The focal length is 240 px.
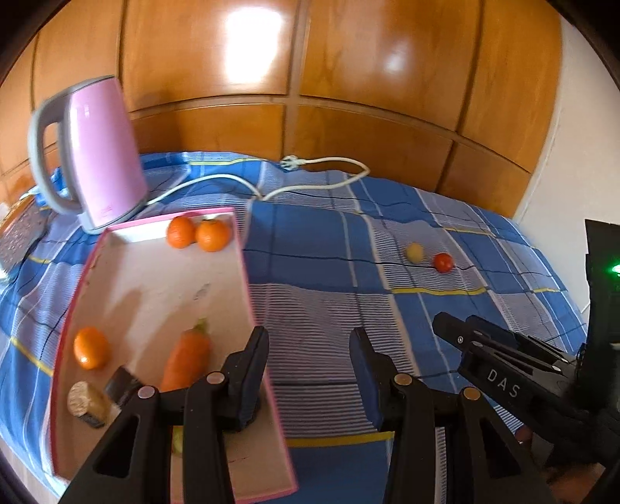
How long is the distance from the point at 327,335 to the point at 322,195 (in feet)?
0.86

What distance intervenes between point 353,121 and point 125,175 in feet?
1.40

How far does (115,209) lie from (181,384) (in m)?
0.30

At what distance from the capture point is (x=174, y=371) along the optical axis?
5.25 inches

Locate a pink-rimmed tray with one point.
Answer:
(236, 248)

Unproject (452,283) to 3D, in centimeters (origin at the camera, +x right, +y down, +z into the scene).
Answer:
(19.8, 1.8, 28.3)

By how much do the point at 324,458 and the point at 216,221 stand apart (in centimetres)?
25.2

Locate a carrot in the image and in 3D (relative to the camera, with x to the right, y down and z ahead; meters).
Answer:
(185, 359), at (-0.085, 0.062, 0.142)

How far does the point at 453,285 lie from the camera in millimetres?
282

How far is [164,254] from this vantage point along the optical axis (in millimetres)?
247

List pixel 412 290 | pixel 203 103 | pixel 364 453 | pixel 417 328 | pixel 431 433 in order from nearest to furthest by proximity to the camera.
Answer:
pixel 431 433 < pixel 364 453 < pixel 417 328 < pixel 412 290 < pixel 203 103

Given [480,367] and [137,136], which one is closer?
[480,367]

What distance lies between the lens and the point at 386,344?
8.18 inches

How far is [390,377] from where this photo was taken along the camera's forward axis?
7.7 cm

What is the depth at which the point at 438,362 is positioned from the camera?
19.5cm

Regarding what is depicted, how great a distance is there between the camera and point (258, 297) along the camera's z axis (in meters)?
0.23

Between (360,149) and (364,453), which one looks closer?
(364,453)

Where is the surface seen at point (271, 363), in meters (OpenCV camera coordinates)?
(-0.030, 0.075, 0.181)

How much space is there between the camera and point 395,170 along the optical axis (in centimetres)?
48.4

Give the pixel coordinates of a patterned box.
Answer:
(19,228)

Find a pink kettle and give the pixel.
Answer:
(96, 151)
